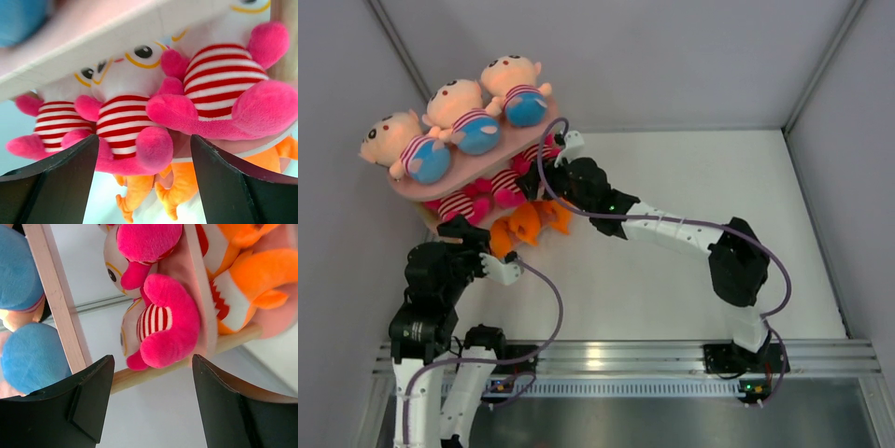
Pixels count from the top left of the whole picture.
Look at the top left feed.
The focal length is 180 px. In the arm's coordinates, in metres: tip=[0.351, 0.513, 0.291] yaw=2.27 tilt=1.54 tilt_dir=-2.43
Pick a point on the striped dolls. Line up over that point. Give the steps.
Striped dolls: pixel (154, 148)
Spot straight below the gripper: (144, 138)
Error right in the image ≈ -0.002 m
Error up in the image ≈ 0.002 m
Image right, in the arm's axes = (cos(yaw), sin(yaw)) = (cos(2.27), sin(2.27)) = (-0.644, 0.765)
Image up, in the arm's axes = (-sin(yaw), cos(yaw)) = (-0.765, -0.644)
Move = error right × image right + error up × image up = -0.002 × (-0.644, 0.765) + 0.002 × (-0.765, -0.644) = (0.000, -0.003) m
New position = tip + move = (0.351, 0.513) + (0.000, -0.003) = (0.351, 0.510) m
Distance to move = √(0.000² + (-0.003)²) = 0.003 m
Lined up already (within 0.02 m)? 0.003 < 0.02, so yes
